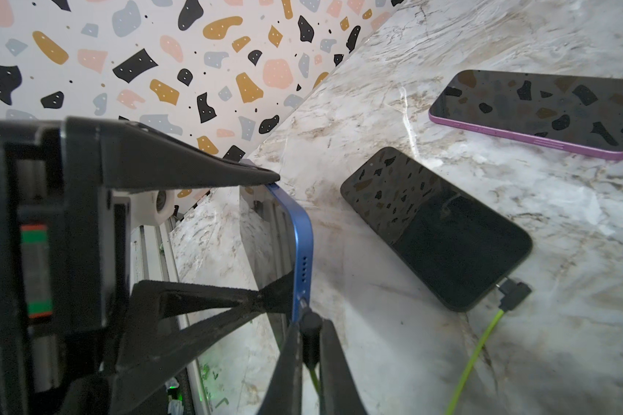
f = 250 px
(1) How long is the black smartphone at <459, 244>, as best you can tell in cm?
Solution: About 14.4 cm
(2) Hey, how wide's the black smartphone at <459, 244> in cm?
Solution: About 7.0 cm
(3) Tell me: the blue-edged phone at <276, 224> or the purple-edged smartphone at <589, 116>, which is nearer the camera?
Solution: The blue-edged phone
